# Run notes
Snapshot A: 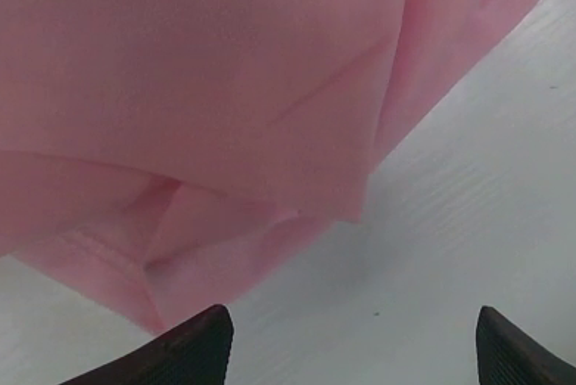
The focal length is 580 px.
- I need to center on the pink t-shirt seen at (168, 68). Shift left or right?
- left
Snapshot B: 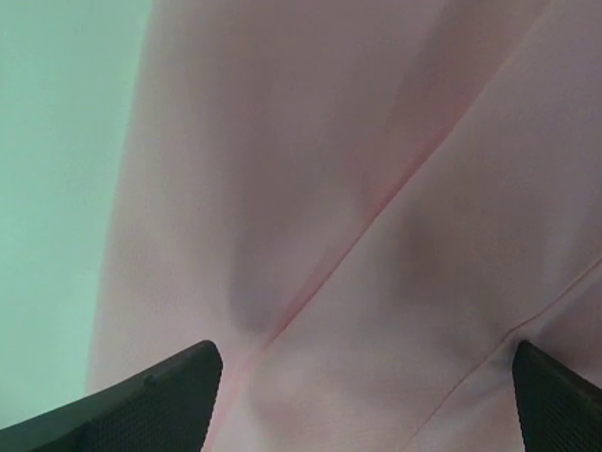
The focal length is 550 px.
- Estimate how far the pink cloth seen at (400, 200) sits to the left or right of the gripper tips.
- right 0.009 meters
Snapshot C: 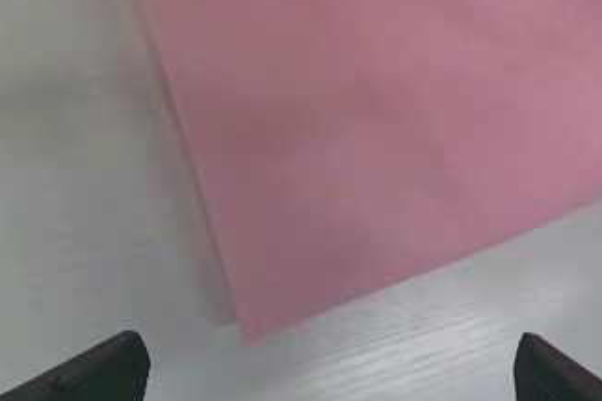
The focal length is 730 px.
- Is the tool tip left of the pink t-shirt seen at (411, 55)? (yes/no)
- yes
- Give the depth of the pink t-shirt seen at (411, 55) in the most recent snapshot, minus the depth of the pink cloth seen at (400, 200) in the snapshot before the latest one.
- 0.108 meters
